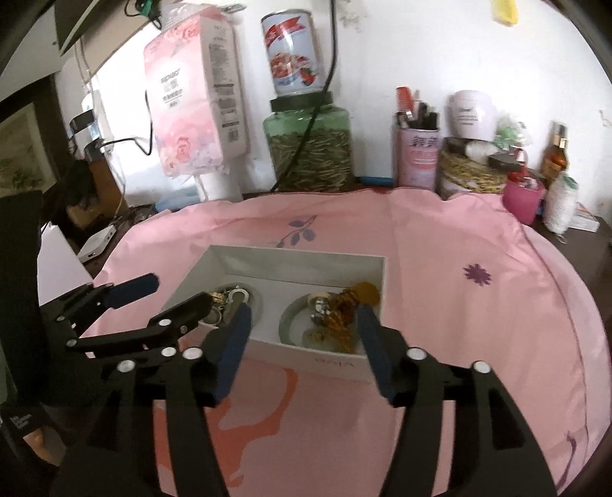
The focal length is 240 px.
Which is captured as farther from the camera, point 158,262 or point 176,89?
point 158,262

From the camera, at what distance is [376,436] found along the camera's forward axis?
0.119 m

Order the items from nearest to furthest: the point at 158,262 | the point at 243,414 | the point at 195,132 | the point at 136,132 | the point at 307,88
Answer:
the point at 243,414 < the point at 307,88 < the point at 195,132 < the point at 158,262 < the point at 136,132

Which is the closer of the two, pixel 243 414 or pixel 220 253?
pixel 243 414

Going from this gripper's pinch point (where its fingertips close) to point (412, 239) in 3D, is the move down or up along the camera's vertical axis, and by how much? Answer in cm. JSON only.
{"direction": "up", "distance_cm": 4.9}

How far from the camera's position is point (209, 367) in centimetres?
6.9

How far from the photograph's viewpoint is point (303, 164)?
11.58 inches

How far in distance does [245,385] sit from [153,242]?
312 mm

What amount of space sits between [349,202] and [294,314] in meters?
0.169

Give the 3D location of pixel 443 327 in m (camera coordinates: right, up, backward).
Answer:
(0.123, -0.069, -0.172)

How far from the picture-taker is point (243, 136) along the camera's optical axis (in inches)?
13.42

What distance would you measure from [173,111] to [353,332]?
366mm

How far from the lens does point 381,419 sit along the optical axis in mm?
128

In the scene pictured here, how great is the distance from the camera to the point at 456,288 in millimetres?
200

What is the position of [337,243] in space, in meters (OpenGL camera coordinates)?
(0.040, 0.008, -0.285)

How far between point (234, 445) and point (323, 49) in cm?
45.0

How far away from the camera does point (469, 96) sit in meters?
0.199

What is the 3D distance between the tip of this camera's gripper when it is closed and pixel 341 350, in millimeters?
70

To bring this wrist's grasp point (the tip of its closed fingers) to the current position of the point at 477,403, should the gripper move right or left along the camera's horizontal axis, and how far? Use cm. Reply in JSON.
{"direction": "right", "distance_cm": 4.8}

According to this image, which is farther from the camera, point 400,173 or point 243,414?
point 400,173

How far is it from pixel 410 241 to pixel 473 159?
15.0 cm

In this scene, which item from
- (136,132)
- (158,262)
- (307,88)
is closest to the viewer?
(307,88)

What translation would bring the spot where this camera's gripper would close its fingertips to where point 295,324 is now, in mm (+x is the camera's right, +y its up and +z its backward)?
(-9, -31, -77)

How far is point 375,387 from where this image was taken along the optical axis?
14.9cm

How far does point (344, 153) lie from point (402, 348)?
26.5 cm

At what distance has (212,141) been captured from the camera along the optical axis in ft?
0.929

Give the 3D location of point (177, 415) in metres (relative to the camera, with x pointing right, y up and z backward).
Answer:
(-0.034, -0.044, -0.044)
